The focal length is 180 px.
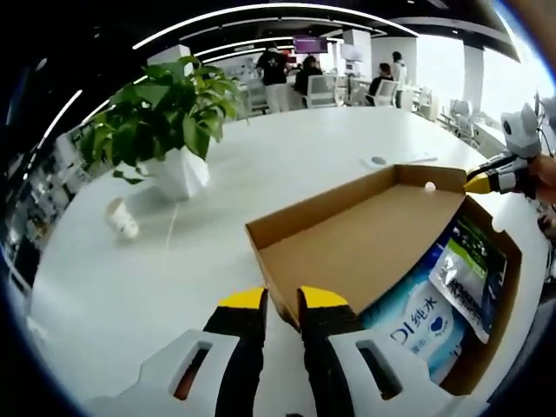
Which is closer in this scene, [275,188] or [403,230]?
[403,230]

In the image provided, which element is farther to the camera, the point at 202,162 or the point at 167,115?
the point at 202,162

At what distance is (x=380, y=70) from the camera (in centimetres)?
195.6

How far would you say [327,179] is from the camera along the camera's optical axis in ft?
1.24

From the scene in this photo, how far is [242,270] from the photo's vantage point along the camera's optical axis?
0.801ft

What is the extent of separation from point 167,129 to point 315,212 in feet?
0.94

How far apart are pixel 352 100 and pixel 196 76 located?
12.108ft

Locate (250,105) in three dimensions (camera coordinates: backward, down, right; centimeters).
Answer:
(-262.7, -165.5, -54.3)

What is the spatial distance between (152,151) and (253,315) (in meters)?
0.32

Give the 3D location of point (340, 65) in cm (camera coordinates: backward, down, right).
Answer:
(-276.6, -286.3, 114.3)

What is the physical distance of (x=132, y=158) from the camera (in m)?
0.24

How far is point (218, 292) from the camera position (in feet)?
0.72

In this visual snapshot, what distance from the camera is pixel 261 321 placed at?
0.241ft

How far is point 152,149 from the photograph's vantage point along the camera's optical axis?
253 mm

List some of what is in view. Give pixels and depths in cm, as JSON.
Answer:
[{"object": "blue-and-white pack", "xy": [417, 326], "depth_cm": 11.2}]

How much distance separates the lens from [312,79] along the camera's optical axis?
6.655ft

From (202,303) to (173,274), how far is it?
0.259 ft

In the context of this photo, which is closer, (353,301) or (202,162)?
(353,301)
